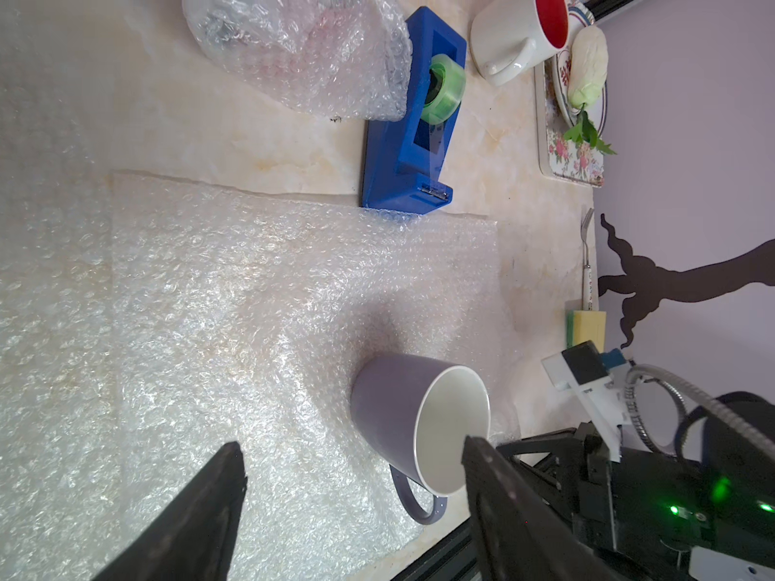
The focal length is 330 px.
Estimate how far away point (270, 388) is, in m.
0.246
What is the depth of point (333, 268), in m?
0.280
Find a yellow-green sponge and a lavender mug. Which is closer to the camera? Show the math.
Yellow-green sponge: pixel (583, 321), depth ≈ 51.9 cm
Lavender mug: pixel (419, 400), depth ≈ 22.4 cm
Compare the depths: 22.4 < 51.9
Closer to the camera: lavender mug
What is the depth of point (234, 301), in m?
0.232
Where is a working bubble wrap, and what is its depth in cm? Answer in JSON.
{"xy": [264, 291], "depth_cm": 24.5}
